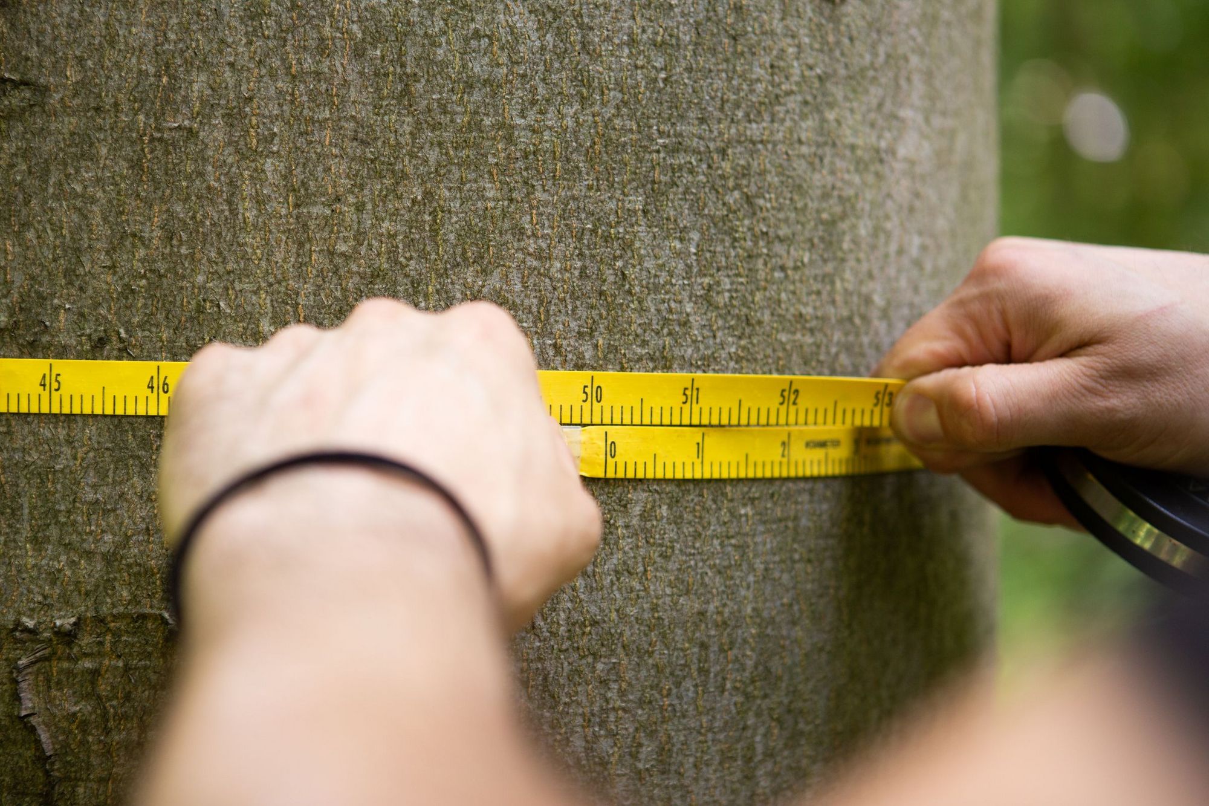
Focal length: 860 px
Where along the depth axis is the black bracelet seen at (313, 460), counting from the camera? It's about 21.6 cm away.
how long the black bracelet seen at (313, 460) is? Looks like 6.7 cm.
